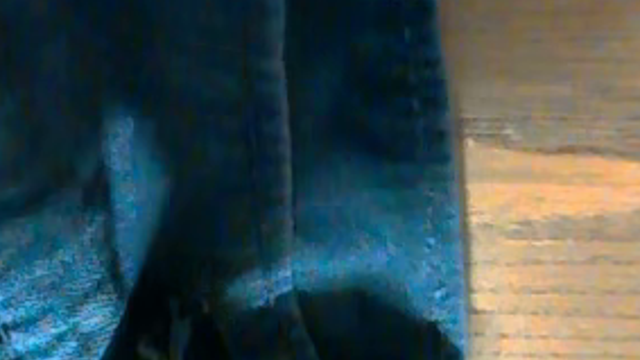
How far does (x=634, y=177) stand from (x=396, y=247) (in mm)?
27

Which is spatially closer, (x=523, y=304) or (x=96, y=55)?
(x=96, y=55)

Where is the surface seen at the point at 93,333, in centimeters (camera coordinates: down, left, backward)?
(2.2, 3.3, -10.6)

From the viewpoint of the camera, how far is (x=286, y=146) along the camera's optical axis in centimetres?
8.9

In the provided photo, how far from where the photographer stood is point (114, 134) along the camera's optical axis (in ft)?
0.292

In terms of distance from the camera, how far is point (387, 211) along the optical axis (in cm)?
9.4

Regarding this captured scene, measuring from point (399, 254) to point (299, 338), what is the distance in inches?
0.78

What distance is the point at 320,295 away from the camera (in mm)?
103

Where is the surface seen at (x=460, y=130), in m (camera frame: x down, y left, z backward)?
(-0.006, -0.015, -0.086)

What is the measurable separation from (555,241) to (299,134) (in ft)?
0.108

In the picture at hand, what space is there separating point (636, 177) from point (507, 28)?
2.5cm

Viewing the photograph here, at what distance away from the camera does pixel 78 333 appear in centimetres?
10.5

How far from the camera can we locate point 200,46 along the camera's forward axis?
0.269ft

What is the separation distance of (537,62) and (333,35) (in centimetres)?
2.0

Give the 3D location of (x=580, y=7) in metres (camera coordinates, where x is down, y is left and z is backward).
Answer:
(-0.017, -0.025, -0.076)

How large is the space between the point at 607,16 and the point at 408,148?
0.079ft

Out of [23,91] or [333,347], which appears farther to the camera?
[333,347]

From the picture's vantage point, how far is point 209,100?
0.283 feet

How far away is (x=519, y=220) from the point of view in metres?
0.094

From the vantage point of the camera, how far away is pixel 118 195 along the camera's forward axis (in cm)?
9.3
